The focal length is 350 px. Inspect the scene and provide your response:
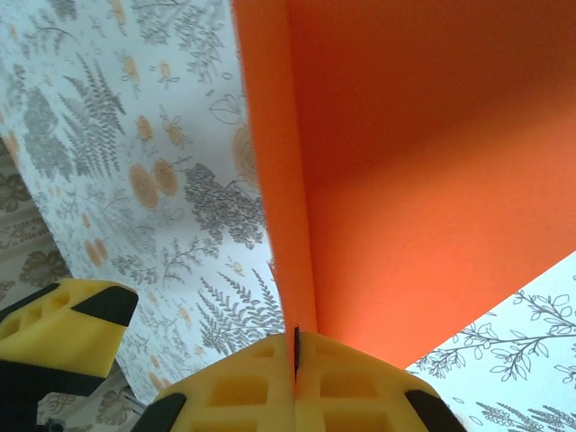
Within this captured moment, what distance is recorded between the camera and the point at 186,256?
299 millimetres

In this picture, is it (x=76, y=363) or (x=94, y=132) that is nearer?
(x=76, y=363)

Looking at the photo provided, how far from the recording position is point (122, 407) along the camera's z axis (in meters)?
0.65

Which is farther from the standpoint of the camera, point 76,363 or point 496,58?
point 76,363

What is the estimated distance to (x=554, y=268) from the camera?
0.421ft

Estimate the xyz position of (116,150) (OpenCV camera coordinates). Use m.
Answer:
(-0.153, -0.057, 0.306)

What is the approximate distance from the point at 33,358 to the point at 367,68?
19.5 centimetres

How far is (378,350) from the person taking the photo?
0.607 feet

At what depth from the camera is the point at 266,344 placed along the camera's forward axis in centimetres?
8.2

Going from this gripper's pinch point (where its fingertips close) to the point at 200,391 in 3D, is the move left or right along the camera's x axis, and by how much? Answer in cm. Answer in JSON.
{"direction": "left", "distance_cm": 1.7}

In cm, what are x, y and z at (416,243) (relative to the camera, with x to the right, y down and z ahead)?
(5.5, 1.2, 15.3)

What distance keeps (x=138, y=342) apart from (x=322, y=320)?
0.39m

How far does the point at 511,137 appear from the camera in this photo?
0.12 meters

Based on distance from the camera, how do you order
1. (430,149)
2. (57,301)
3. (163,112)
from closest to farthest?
(430,149) < (57,301) < (163,112)

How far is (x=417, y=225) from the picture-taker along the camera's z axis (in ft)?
0.49

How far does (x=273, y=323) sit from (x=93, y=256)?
0.32 m

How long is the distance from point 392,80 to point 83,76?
0.905 feet

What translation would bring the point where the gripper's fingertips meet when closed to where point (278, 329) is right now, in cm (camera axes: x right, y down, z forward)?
(-1.0, 4.7, 16.2)

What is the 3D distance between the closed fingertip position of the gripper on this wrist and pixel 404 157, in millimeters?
89

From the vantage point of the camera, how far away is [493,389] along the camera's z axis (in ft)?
0.53

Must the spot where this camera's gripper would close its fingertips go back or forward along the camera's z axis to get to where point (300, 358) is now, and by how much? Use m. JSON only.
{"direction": "back", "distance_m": 0.019}

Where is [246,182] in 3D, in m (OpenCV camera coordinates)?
(-0.027, -0.021, 0.216)

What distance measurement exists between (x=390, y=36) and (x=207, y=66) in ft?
0.36

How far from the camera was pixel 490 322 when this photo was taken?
0.15 m

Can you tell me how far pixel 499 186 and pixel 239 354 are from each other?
0.11 meters

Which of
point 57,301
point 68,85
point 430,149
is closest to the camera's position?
point 430,149

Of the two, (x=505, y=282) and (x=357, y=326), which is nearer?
(x=505, y=282)
